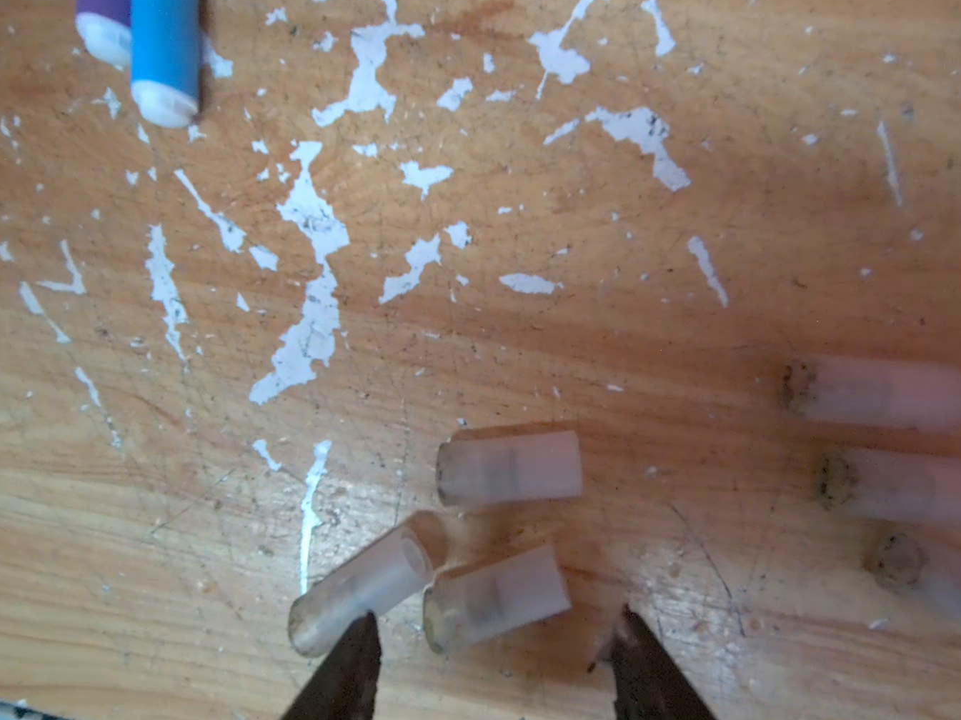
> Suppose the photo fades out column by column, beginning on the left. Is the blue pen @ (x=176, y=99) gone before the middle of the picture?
yes
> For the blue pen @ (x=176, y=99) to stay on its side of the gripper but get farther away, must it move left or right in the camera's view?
left
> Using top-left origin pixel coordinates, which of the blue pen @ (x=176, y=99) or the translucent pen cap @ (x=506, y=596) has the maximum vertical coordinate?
the translucent pen cap
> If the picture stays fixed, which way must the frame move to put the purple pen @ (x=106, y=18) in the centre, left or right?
left
